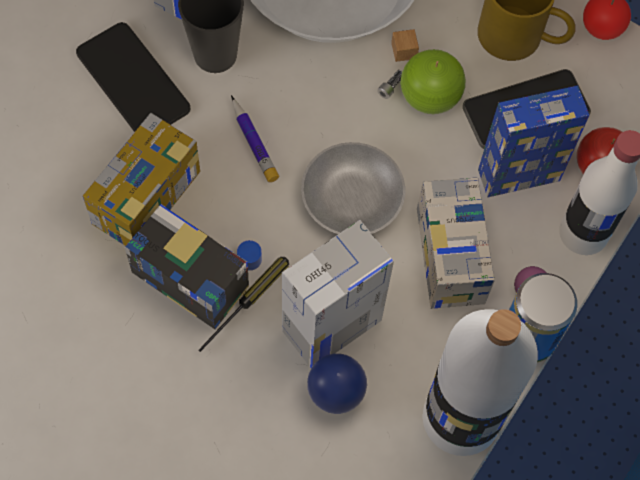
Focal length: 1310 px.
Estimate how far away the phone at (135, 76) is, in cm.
166.5
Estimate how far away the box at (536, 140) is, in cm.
158.2
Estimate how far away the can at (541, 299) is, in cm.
144.5
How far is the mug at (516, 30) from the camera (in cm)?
165.8
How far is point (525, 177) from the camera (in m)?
1.554
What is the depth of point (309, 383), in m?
1.437
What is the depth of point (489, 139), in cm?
151.4
